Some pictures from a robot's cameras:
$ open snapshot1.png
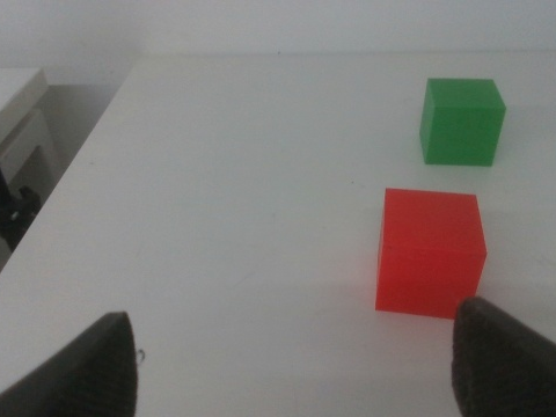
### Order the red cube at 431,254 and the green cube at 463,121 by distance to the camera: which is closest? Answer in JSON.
{"result": "red cube"}

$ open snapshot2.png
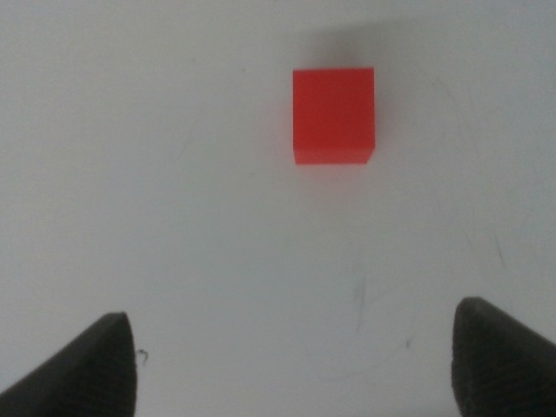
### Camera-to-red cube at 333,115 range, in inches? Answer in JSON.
{"result_in": 11.9}

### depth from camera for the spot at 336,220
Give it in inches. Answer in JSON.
{"result_in": 13.6}

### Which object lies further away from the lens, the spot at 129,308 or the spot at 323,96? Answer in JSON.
{"result": "spot at 129,308"}

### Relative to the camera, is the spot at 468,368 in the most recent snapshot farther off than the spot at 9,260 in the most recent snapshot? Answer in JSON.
{"result": false}

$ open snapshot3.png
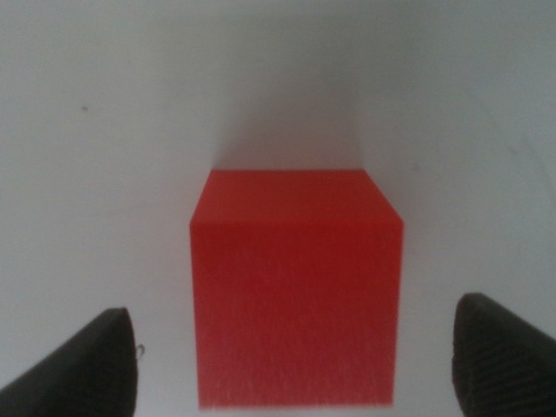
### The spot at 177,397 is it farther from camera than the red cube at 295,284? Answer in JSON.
{"result": true}

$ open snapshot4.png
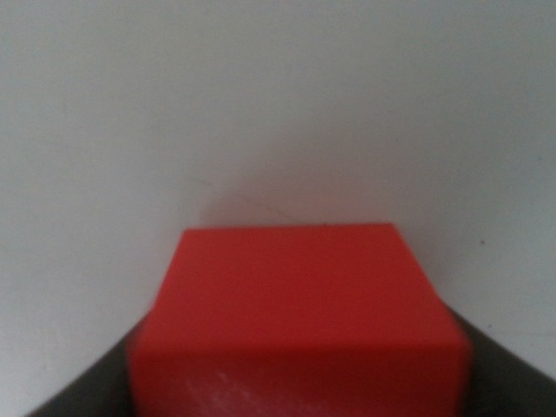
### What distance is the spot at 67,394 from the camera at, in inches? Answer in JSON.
{"result_in": 3.3}

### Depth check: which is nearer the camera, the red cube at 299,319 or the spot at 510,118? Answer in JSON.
{"result": "red cube at 299,319"}

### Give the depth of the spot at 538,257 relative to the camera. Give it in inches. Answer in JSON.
{"result_in": 5.0}

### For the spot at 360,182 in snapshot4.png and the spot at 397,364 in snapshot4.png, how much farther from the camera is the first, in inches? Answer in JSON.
{"result_in": 1.6}

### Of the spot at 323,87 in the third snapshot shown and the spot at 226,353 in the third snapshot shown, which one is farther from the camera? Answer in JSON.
{"result": "spot at 323,87 in the third snapshot shown"}

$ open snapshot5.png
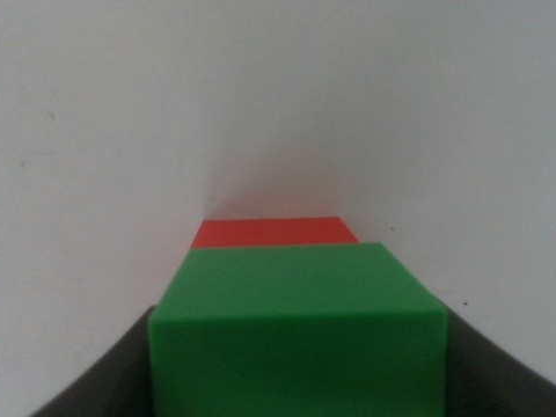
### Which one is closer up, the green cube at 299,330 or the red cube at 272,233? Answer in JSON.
{"result": "green cube"}

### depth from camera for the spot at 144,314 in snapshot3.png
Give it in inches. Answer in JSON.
{"result_in": 6.9}

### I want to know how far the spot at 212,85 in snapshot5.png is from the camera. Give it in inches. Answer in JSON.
{"result_in": 6.8}

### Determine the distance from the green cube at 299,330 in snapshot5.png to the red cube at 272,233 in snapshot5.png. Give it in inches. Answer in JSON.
{"result_in": 3.1}

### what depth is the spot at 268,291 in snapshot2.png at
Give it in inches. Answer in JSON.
{"result_in": 13.6}

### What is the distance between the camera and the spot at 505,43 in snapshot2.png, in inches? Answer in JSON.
{"result_in": 13.8}

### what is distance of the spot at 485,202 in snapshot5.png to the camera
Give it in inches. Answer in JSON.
{"result_in": 7.4}

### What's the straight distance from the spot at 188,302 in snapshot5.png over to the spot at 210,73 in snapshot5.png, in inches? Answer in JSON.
{"result_in": 3.8}

